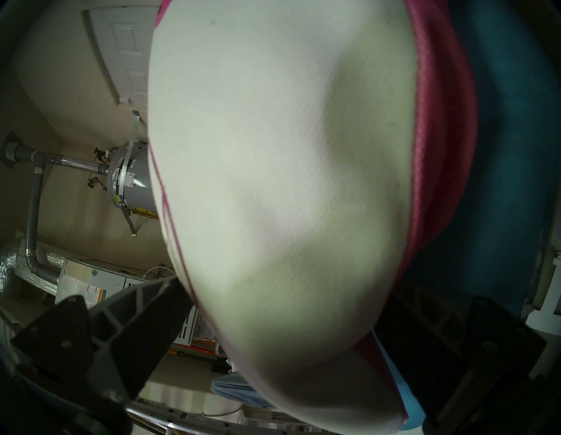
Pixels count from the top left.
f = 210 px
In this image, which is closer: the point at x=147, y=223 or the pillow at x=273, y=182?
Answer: the pillow at x=273, y=182
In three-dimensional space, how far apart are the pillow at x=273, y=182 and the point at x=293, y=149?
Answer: approximately 0.8 cm
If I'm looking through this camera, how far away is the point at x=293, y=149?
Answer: approximately 4.3 cm
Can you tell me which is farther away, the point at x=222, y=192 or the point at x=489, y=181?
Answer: the point at x=489, y=181
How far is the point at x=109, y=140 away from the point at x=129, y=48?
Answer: approximately 121.7 cm
